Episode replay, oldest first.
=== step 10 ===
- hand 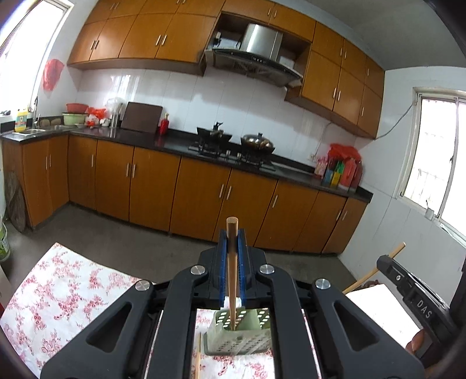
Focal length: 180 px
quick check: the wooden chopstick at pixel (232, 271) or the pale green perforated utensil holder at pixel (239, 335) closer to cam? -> the wooden chopstick
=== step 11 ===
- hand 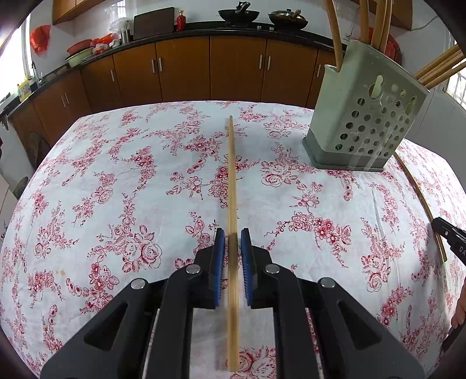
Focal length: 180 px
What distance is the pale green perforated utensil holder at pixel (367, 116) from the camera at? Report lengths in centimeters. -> 12.9 centimeters
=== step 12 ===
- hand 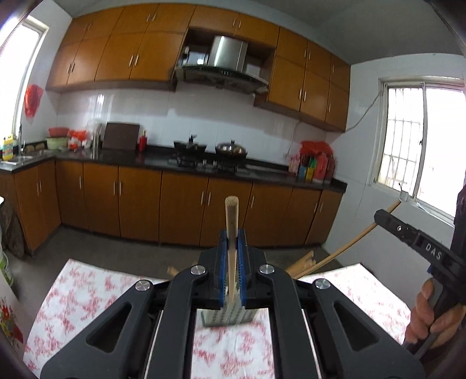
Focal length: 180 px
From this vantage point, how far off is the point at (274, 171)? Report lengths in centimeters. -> 209.2 centimeters
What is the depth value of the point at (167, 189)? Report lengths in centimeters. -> 138.4 centimeters
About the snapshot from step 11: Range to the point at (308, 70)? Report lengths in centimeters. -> 100.9 centimeters
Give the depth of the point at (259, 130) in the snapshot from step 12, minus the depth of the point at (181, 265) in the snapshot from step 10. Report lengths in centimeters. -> 76.4 centimeters
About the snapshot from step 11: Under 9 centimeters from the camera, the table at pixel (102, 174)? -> no
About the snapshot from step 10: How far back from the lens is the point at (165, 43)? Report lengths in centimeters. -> 108.0 centimeters
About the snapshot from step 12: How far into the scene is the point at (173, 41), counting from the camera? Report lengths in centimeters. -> 115.7 centimeters
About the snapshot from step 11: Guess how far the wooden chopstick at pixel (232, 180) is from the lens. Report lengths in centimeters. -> 16.2 centimeters
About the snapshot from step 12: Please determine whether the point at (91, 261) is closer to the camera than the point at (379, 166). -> yes
